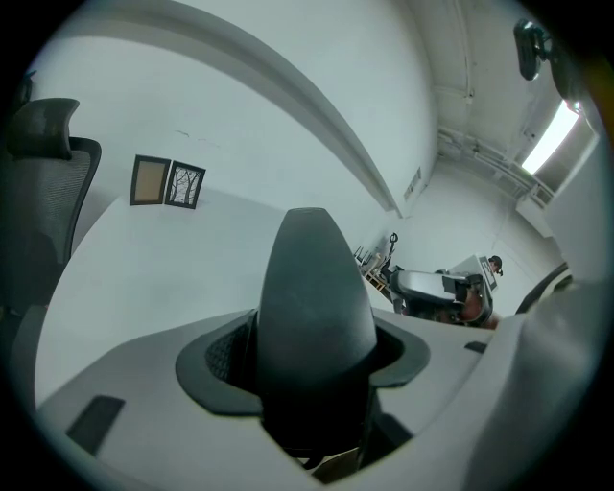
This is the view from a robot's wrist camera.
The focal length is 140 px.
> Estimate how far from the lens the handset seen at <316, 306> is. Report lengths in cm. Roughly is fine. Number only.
8
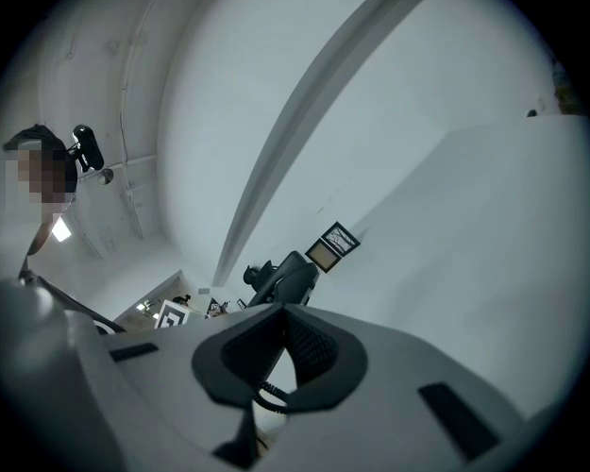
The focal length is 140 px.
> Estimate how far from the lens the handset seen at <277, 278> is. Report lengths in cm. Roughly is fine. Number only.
19
